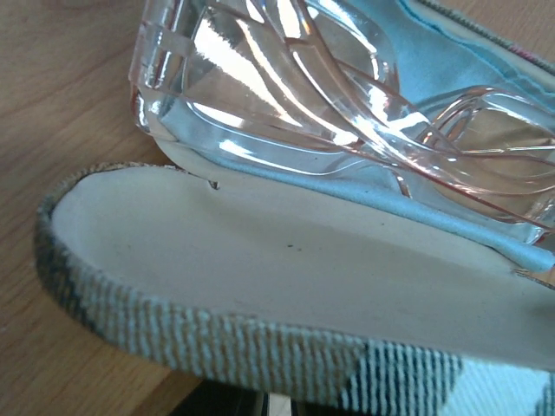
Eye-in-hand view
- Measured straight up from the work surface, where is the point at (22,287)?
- 0.000 meters
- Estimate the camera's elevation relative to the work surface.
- 0.099 meters
